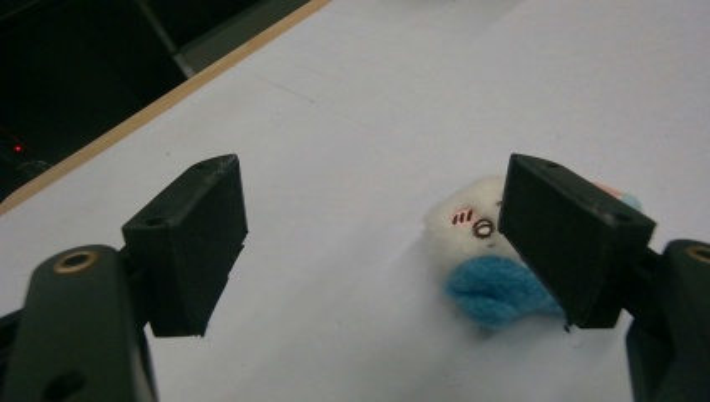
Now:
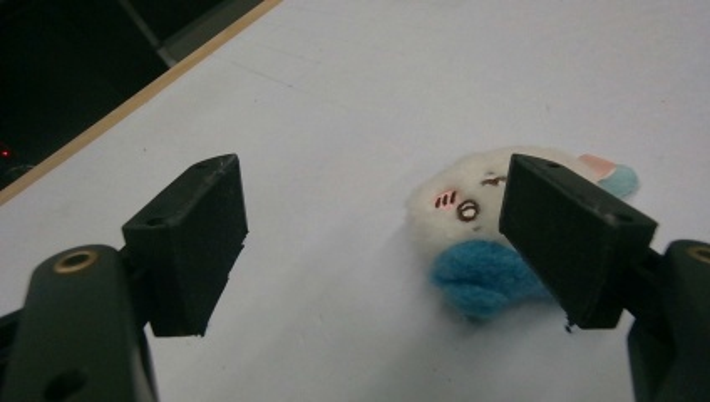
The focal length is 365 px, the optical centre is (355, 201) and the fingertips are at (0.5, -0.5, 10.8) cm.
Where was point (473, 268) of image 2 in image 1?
[486, 282]
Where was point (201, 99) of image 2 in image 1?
[224, 108]
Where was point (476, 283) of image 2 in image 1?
[489, 296]
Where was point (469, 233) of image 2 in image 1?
[484, 249]
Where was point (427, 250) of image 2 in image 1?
[443, 263]
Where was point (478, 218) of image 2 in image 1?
[493, 235]
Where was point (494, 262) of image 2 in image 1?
[507, 276]
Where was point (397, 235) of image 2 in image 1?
[414, 248]
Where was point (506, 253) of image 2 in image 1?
[518, 269]
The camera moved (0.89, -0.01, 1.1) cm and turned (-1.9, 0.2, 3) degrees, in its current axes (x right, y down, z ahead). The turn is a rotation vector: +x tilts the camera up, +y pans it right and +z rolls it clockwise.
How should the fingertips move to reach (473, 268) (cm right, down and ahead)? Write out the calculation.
Same point in image 1: (486, 282)
Lens distortion: small, but the point shifts too little to triangulate reliably
Depth ≈ 11.6 cm
Right of the camera = (x − centre x) × depth ÷ focal length = (473 − 355) × 11.6 ÷ 365 = 3.8 cm
Down from the camera = (y − centre y) × depth ÷ focal length = (268 − 201) × 11.6 ÷ 365 = 2.1 cm
From the fingertips = (right, down, depth) − fingertips = (3.8, 2.1, 11.6) − (0.5, -0.5, 10.8) = (3.3, 2.6, 0.8) cm
Is that point where the fingertips would close? no
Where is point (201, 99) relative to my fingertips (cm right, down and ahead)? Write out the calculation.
Same point in image 1: (224, 108)
Lens distortion: small
Without the rotation = (224, 108) rotated by (1.9, -0.2, -3) degrees = (216, 102)
Shift in x = 216 − 201 = 15 px
Pixels from centre = 216 − 355 = -139 px
Depth = (focal length × move right − pixels from centre × move ahead) ÷ shift = (365 × 0.89 − (-139) × 1.1) ÷ 15 = (324.85 − (-152.9)) ÷ 15 = 477.75 ÷ 15 = 31.9 cm
Right of the camera = (x − centre x) × depth ÷ focal length = (201 − 355) × 31.9 ÷ 365 = -13.5 cm
Down from the camera = (y − centre y) × depth ÷ focal length = (99 − 201) × 31.9 ÷ 365 = -8.9 cm
From the fingertips = (right, down, depth) − fingertips = (-13.5, -8.9, 31.9) − (0.5, -0.5, 10.8) = (-14.0, -8.4, 21.1) cm
Is that point where the fingertips would close? no
